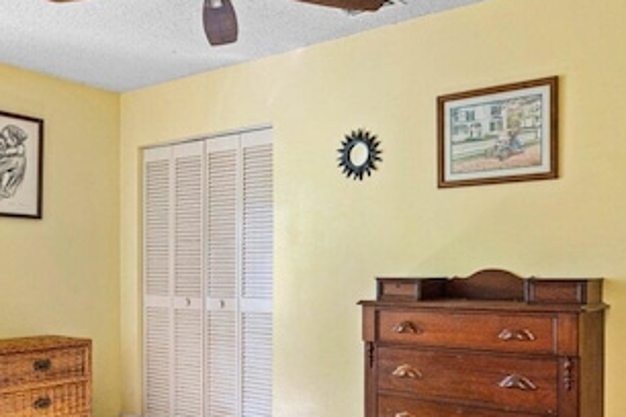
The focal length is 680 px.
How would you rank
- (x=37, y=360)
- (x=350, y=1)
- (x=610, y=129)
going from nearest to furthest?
1. (x=350, y=1)
2. (x=610, y=129)
3. (x=37, y=360)

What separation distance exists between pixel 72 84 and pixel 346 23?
6.75ft

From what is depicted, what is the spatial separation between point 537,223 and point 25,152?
3.06 metres

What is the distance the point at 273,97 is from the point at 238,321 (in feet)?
4.55

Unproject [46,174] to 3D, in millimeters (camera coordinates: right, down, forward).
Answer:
(-1747, -214, 4374)

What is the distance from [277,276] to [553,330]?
177 cm

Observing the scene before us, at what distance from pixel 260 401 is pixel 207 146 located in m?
1.68

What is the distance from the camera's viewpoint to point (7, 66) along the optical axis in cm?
420

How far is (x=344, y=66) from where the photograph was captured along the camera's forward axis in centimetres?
383

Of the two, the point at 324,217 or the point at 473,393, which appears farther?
the point at 324,217

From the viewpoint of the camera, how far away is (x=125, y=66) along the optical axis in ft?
14.0

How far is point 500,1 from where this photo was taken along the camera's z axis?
11.0ft

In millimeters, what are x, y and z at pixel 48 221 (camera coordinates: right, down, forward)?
(-1746, 92, 4375)

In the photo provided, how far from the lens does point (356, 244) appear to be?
3.71 metres

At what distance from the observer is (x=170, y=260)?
458 cm

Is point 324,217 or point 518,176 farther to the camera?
point 324,217

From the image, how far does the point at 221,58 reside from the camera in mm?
4173

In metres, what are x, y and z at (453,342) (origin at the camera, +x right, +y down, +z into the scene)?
(0.59, 0.58, 2.89)

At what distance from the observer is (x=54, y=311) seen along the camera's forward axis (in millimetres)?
4364

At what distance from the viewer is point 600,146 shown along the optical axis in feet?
9.96

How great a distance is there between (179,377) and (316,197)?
1647 millimetres

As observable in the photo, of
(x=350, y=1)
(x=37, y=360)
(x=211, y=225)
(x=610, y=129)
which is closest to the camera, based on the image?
(x=350, y=1)

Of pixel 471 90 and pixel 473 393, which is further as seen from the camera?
pixel 471 90
